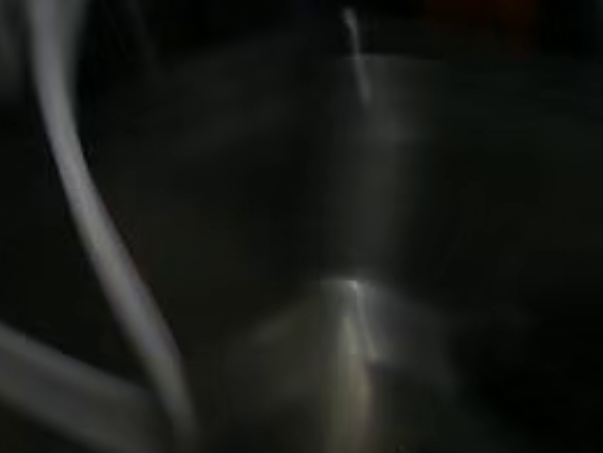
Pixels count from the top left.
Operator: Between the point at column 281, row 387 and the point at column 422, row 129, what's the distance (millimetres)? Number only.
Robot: 184
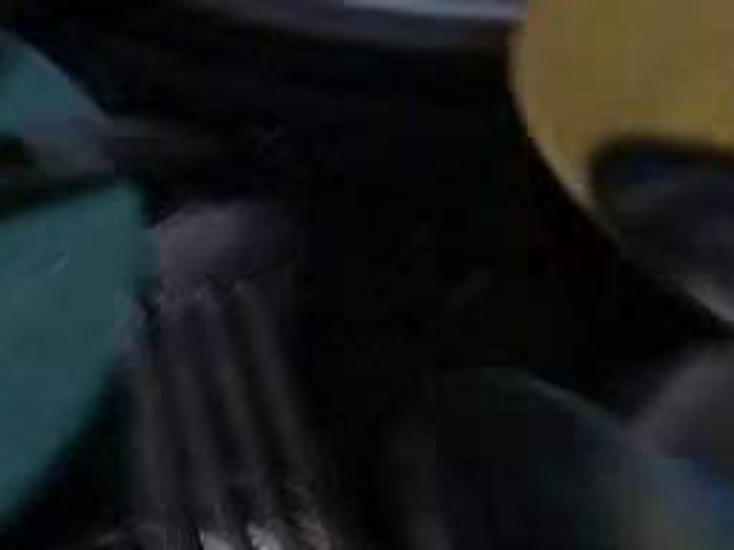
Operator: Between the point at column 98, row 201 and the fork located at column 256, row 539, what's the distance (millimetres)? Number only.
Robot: 96
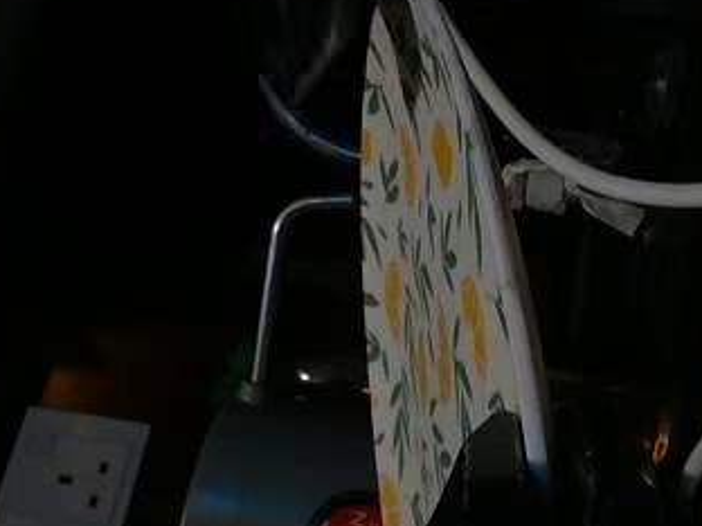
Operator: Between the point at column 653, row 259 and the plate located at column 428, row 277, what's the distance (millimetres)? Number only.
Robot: 429
